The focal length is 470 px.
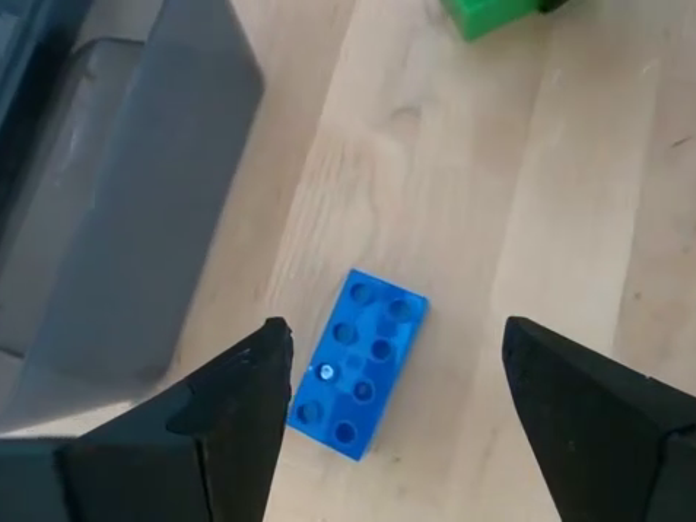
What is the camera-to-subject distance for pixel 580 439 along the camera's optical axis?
7.6 centimetres

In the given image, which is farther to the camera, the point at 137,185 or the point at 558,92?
the point at 558,92

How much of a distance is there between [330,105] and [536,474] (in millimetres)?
176

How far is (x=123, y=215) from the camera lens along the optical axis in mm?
157

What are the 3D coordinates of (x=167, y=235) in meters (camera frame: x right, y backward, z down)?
(-0.070, -0.184, -0.010)

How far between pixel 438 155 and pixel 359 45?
0.069 m

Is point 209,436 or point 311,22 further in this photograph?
point 311,22

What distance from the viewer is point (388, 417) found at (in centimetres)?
18.3

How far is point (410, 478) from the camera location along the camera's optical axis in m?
0.176

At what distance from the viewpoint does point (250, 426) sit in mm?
75

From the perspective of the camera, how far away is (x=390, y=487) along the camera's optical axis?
177 millimetres

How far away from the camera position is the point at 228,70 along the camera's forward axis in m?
0.197

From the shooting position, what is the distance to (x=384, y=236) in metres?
0.201

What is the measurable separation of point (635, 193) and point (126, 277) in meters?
0.193

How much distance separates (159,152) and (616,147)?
6.88 inches

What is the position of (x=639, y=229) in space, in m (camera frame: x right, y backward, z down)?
(0.112, -0.177, -0.012)

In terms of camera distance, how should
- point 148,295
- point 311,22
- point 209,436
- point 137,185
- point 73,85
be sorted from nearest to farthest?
point 209,436 < point 137,185 < point 148,295 < point 311,22 < point 73,85
